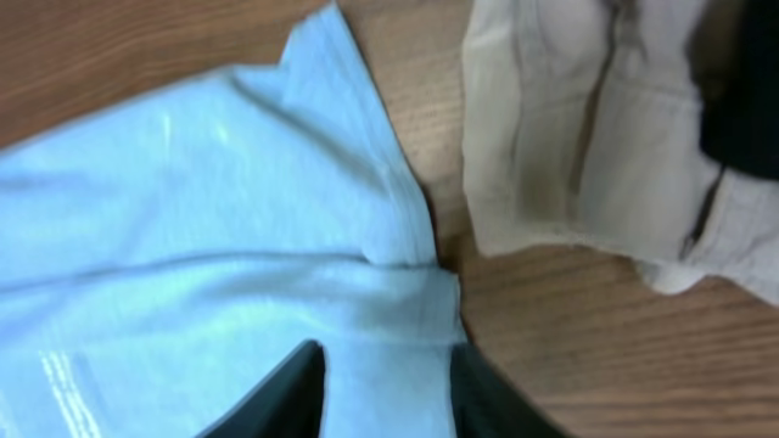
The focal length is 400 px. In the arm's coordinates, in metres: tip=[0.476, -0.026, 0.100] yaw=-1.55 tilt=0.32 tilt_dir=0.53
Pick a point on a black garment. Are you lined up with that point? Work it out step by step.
Black garment: pixel (739, 129)
Where the gripper would land: (420, 256)
Offset right in the picture: about 0.072 m
Offset up in the picture: about 0.055 m
Picture right, in the arm's axes = (cos(yaw), sin(yaw)) = (cos(-1.55), sin(-1.55)) = (0.021, -1.000)
Picture up, in the arm's axes = (-sin(yaw), cos(yaw)) = (1.000, 0.021)
Move = offset right * picture right + offset up * picture up = 0.072 * (0.021, -1.000) + 0.055 * (1.000, 0.021) = (0.057, -0.071) m
New position = tip + move = (0.476, -0.026) + (0.057, -0.071) = (0.533, -0.097) m
Length of the move = sqrt(0.057^2 + (-0.071)^2) = 0.091 m
Lined up (within 0.02 m)? 0.091 >= 0.02, so no
